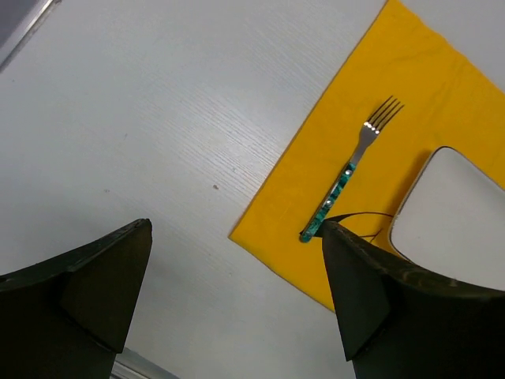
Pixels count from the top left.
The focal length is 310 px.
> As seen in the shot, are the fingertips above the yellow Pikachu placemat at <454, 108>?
no
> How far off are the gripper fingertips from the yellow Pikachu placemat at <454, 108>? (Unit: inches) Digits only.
16.8
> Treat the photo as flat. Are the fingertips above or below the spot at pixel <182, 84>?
below
